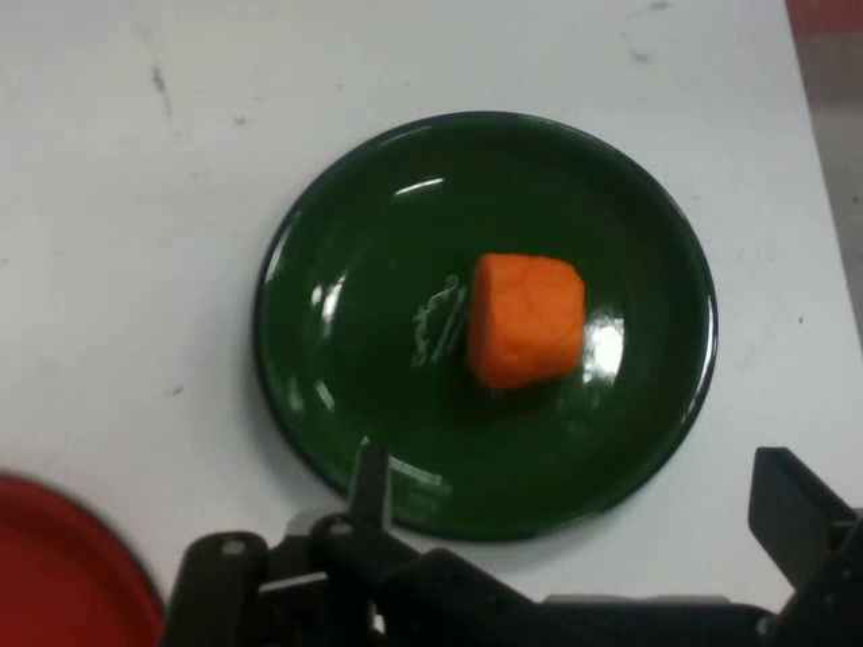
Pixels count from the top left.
(1) Between the orange block at 527,318 and the red plate at 60,565, what's the distance?
A) 236 mm B) 469 mm
Solution: A)
(2) Measure the width of the orange block from the image.
A) 109 mm B) 210 mm C) 56 mm
Solution: C)
(3) between the green plate at 351,324 and the orange block which is further from camera
A) the orange block B) the green plate
Solution: B)
